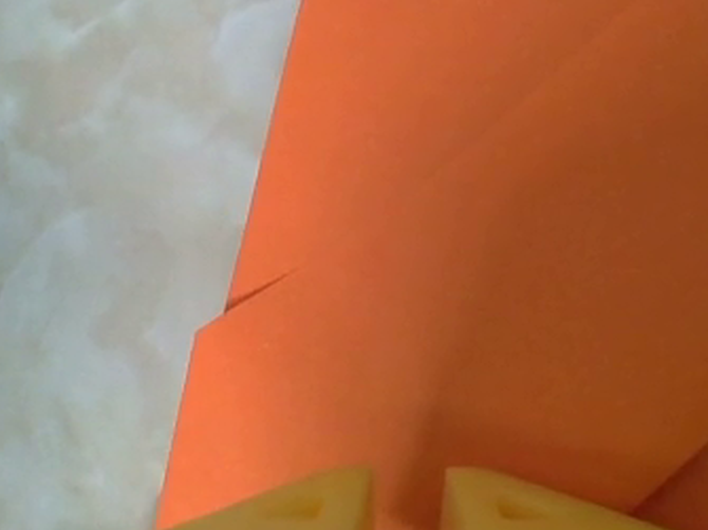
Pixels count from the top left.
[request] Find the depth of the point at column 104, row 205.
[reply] around 13 centimetres
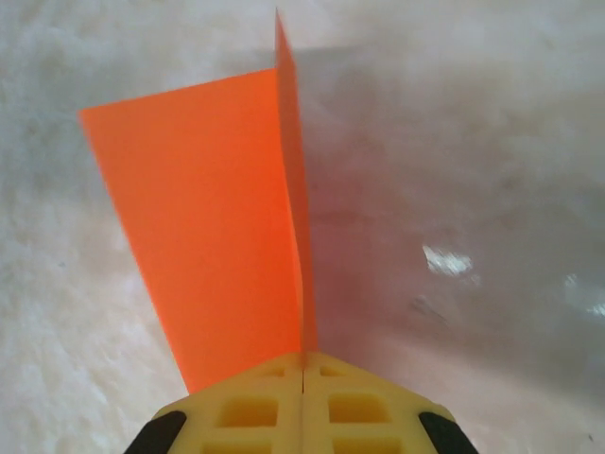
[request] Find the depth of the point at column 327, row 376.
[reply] around 8 centimetres
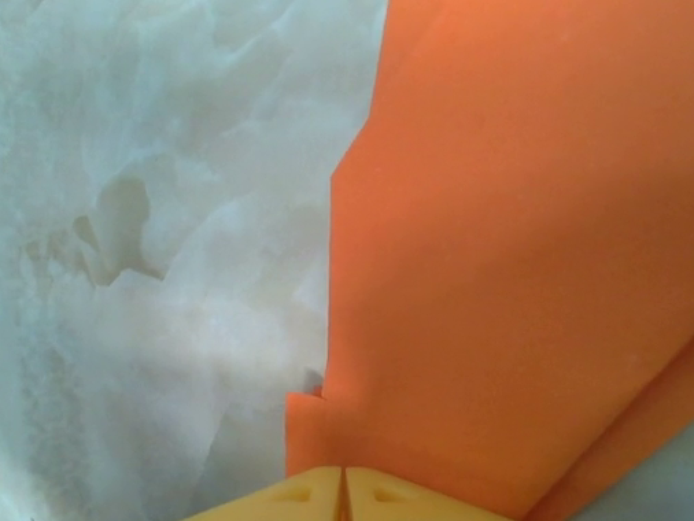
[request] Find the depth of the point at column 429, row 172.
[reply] around 8 centimetres
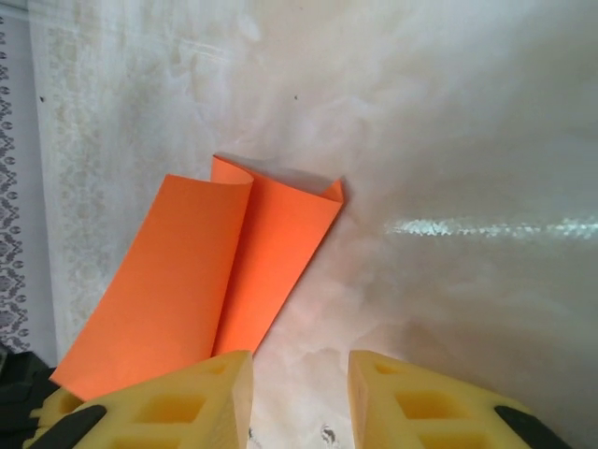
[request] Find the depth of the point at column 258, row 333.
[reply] around 14 centimetres
